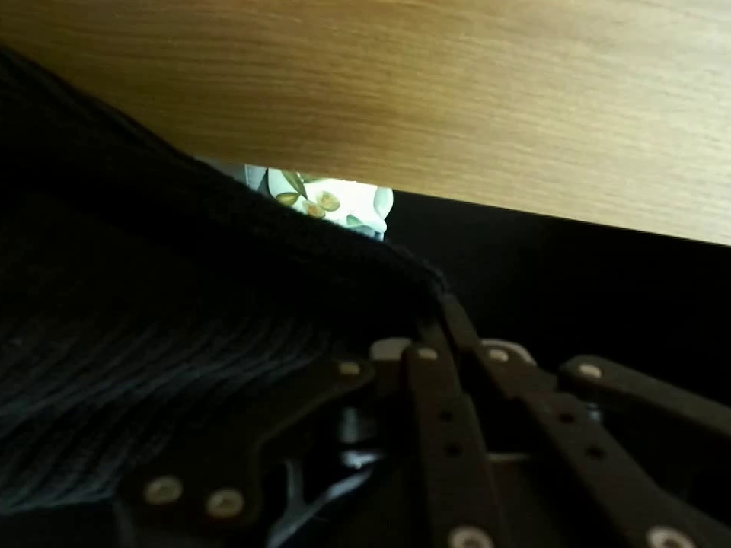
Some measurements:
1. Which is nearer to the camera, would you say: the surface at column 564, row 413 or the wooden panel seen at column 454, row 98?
the surface at column 564, row 413
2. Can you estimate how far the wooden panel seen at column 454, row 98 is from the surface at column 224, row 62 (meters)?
0.074 meters
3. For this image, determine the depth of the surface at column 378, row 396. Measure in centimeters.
12.3 centimeters
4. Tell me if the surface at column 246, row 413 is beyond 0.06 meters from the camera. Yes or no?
yes
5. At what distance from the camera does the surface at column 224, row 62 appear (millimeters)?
175 millimeters
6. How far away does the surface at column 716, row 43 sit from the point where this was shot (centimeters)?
16.2 centimeters
